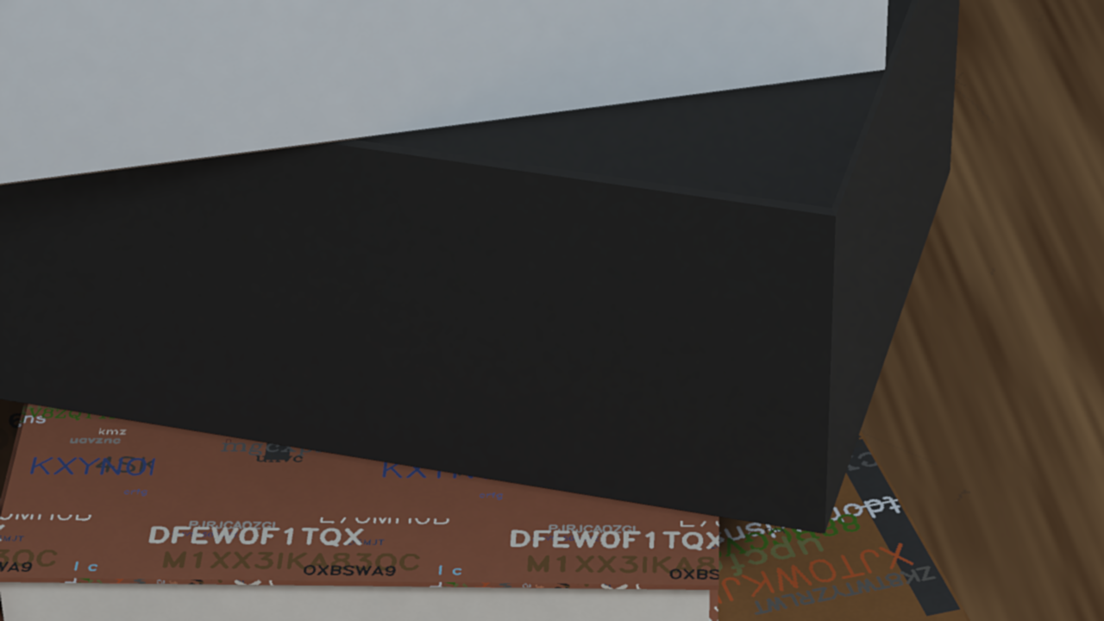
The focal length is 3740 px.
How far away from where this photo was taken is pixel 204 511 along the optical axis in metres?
0.61

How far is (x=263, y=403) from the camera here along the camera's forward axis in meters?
0.62

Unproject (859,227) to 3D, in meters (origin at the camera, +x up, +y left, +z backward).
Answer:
(0.013, -0.048, -0.589)

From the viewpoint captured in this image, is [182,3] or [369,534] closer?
[182,3]

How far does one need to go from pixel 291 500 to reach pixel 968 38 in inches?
9.00

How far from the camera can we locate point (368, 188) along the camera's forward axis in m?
0.59

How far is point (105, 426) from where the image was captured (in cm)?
62.9

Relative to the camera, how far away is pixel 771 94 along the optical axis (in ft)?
1.94

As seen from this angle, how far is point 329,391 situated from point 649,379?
5.6 cm

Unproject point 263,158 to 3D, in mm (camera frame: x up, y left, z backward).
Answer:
(24, 45, -588)

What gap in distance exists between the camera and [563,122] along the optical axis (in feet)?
1.92

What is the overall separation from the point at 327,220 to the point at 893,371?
0.456ft

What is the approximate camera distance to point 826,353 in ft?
1.90

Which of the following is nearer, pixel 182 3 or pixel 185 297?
pixel 182 3

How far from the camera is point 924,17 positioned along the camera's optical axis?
0.62m

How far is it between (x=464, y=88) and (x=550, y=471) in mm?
69

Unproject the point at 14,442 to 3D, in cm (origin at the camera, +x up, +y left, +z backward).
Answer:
(-2.3, 9.4, -65.7)

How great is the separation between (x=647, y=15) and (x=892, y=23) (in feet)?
0.16

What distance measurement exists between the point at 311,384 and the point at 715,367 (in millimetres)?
70

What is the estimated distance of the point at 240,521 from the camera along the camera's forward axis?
60.8 cm
